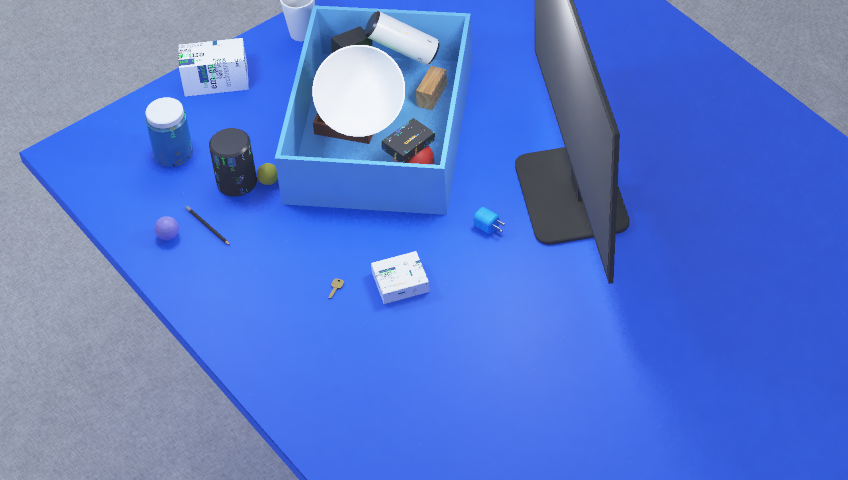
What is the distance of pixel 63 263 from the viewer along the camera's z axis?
4.463 m

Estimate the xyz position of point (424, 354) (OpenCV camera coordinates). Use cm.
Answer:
(0.1, 19.2, 307.5)

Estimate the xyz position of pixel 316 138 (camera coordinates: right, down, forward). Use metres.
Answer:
(-0.200, -0.189, 3.415)

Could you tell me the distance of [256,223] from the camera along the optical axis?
3287mm

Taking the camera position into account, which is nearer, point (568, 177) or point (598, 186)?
point (598, 186)

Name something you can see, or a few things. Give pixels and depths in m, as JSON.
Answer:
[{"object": "monitor", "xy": [590, 138], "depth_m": 2.982}]

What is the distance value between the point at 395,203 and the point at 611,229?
0.487 m

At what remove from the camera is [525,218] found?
326.3cm

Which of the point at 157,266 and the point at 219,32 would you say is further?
the point at 219,32

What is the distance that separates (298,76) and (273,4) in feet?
5.679

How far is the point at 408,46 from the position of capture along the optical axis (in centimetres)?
339.1

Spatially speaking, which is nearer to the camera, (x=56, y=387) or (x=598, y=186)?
(x=598, y=186)

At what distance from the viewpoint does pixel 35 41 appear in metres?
4.993

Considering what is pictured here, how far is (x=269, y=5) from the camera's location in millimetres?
5041

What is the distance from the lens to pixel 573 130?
123.29 inches

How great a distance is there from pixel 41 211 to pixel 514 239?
1.749 m

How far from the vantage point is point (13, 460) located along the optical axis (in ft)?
13.417

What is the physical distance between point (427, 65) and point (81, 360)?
1.250 meters
